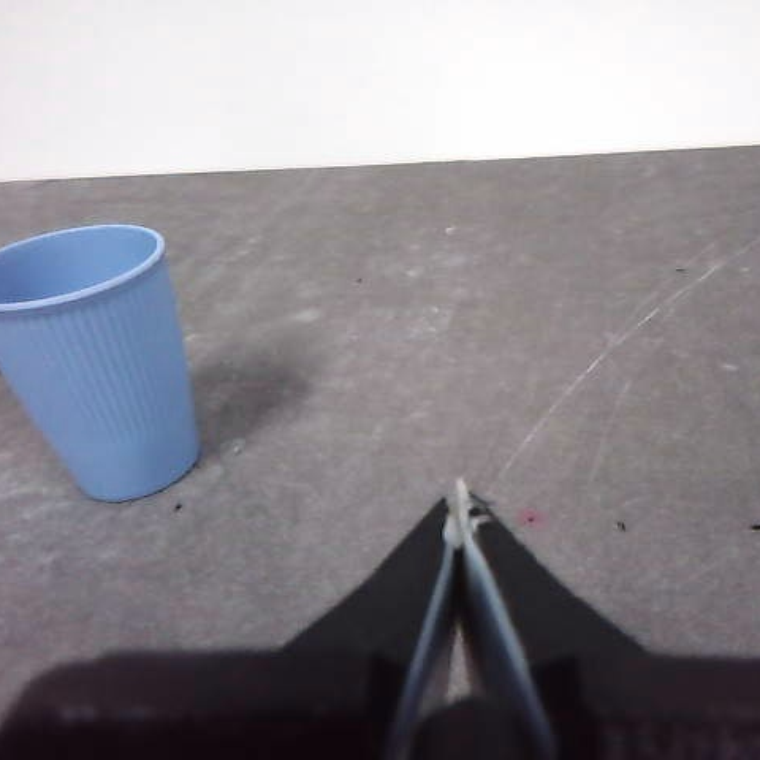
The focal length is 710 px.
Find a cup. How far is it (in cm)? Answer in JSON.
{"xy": [70, 307], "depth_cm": 24.3}
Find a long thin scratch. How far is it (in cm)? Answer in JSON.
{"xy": [667, 304], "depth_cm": 44.5}
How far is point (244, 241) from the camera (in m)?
0.596
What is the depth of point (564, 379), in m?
0.388
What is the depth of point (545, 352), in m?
0.412
